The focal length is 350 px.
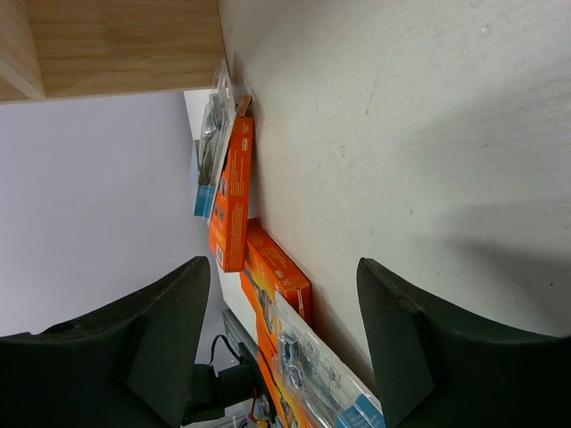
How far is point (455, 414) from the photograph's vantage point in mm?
65

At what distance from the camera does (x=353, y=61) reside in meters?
0.19

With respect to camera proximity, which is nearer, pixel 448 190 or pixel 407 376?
pixel 407 376

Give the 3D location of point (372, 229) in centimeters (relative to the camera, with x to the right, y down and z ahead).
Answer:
(5.1, 1.0, 20.4)

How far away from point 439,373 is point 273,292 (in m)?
0.28

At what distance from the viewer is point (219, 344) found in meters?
0.92

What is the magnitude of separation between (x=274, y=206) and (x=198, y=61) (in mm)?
206

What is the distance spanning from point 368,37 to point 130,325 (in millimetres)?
168

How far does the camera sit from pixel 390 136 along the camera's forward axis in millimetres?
173

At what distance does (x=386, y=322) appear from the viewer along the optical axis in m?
0.10

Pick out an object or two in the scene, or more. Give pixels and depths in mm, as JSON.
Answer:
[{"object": "packs", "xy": [268, 276], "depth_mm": 344}]

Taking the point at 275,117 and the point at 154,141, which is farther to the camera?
the point at 154,141

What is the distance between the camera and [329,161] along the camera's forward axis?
0.24 m

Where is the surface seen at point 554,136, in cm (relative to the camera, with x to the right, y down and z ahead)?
(8.1, -2.3, 10.4)

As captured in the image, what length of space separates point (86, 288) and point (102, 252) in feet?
0.29

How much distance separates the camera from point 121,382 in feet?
0.23

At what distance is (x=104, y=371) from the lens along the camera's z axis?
6.4cm

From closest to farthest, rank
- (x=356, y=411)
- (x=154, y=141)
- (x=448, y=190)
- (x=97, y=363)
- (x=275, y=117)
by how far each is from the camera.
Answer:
(x=97, y=363) → (x=448, y=190) → (x=356, y=411) → (x=275, y=117) → (x=154, y=141)
